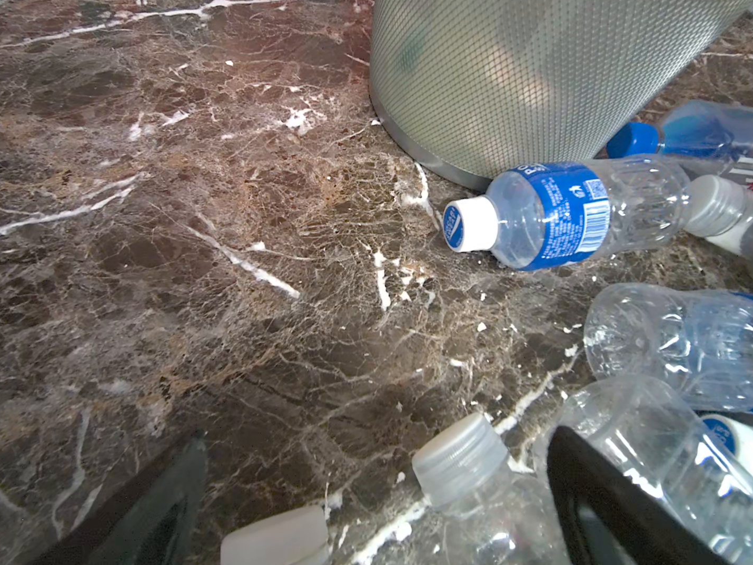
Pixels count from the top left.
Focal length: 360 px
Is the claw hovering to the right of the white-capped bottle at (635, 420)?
no
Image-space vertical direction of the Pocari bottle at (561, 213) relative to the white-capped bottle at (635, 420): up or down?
up
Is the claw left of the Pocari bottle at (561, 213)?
yes
